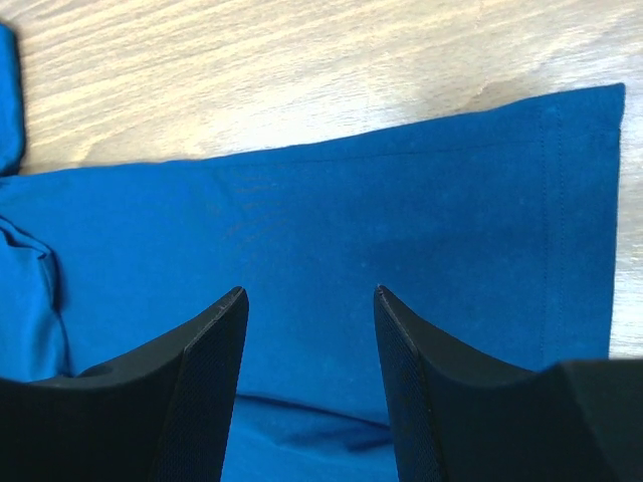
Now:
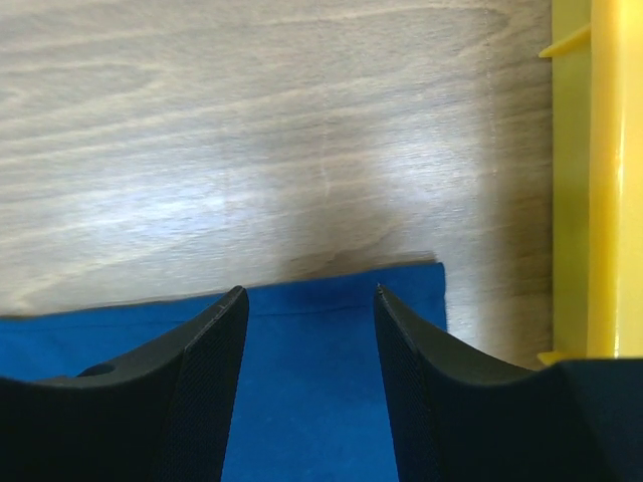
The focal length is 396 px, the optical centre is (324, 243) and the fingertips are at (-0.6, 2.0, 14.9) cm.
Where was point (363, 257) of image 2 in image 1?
[517, 89]
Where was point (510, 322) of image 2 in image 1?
out of view
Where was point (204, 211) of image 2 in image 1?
[349, 48]
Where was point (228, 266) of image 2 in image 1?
[369, 105]
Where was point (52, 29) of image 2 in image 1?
out of view
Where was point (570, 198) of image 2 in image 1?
out of view
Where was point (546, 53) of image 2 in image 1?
out of view
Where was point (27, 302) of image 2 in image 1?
[201, 147]
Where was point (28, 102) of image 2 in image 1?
out of view
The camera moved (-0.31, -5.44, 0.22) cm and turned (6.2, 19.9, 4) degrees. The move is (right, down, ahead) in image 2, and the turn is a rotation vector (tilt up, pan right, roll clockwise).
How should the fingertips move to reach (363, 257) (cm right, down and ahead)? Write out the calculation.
Same point in image 1: (517, 89)
Lens distortion: small
With the camera's turn undone = (517, 89) rotated by (-6.2, -19.9, -4) degrees = (355, 141)
Disparity in y = 141 − 257 = -116 px
Pixels from centre = 141 − 243 = -102 px
Depth = (focal length × move down − pixels from centre × move ahead) / disparity = (396 × (-5.44) − (-102) × 0.22) / (-116) = (-2154.24 − (-22.44)) / (-116) = -2131.8 / (-116) = 18.4 cm
Right of the camera = (x − centre x) × depth / focal length = (363 − 324) × 18.4 / 396 = 1.8 cm
Down from the camera = (y − centre y) × depth / focal length = (257 − 243) × 18.4 / 396 = 0.7 cm
Offset = (right, down, depth) − fingertips = (1.8, 0.7, 18.4) − (-0.6, 2.0, 14.9) = (2.4, -1.3, 3.5) cm
Is that point where the fingertips would close? no
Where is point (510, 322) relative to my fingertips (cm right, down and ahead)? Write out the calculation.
Same point in image 1: out of view, so can't triangulate
Depth by eye ≈ 18.1 cm
Right of the camera = (x − centre x) × depth / focal length = (510 − 324) × 18.1 / 396 = 8.5 cm
Down from the camera = (y − centre y) × depth / focal length = (322 − 243) × 18.1 / 396 = 3.6 cm
Offset = (right, down, depth) − fingertips = (8.5, 3.6, 18.1) − (-0.6, 2.0, 14.9) = (9.1, 1.6, 3.2) cm
Is that point where the fingertips would close? no
